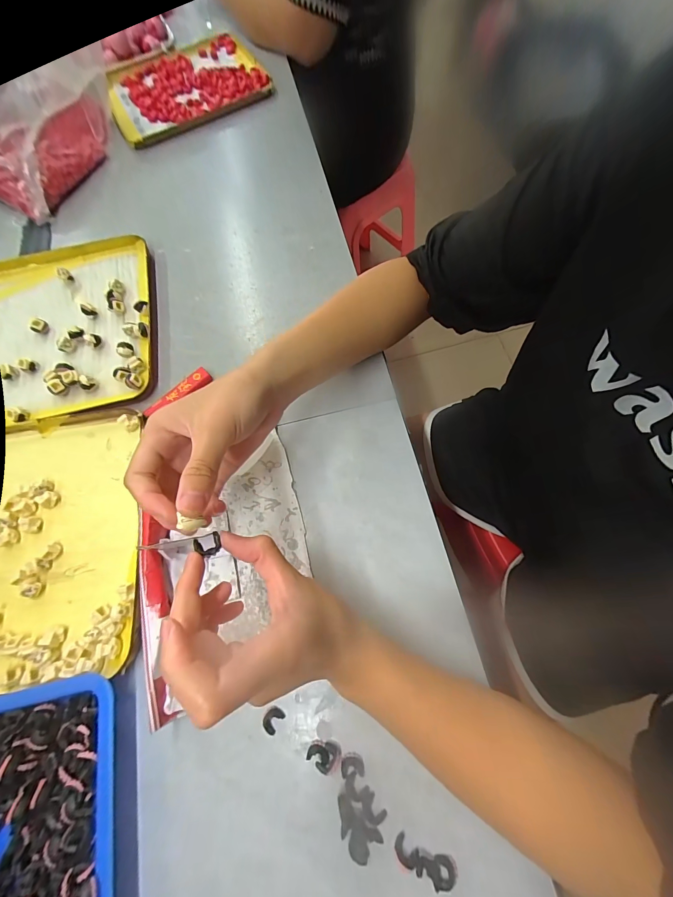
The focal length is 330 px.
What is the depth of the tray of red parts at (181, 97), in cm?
54.5
